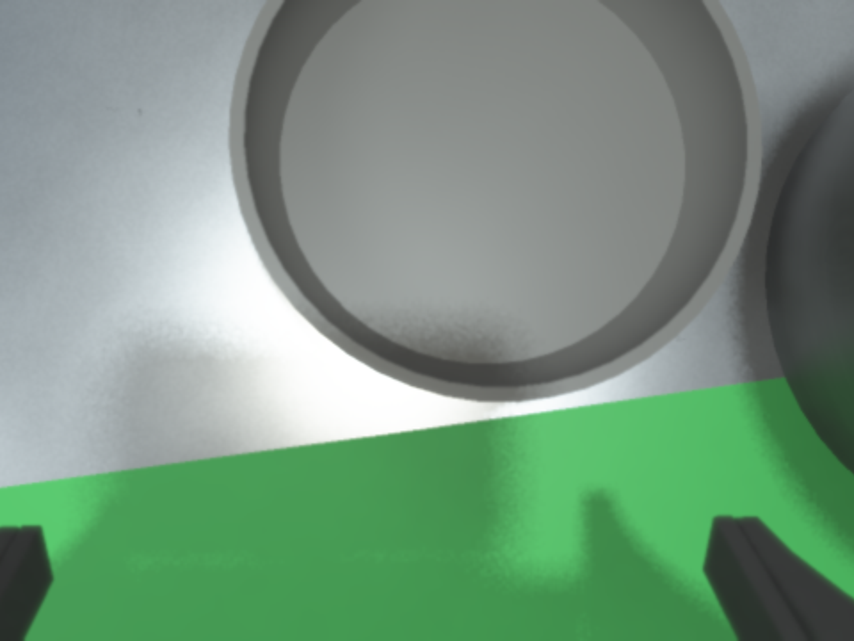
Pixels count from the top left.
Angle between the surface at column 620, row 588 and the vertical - 90 deg
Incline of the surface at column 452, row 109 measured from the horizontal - 0 deg
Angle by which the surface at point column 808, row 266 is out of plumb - 8 deg
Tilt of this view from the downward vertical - 6 deg
